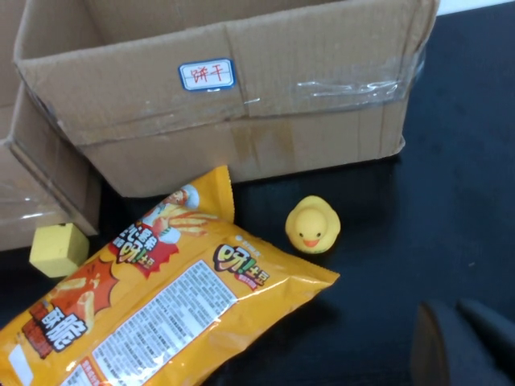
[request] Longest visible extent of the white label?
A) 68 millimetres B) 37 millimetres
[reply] B)
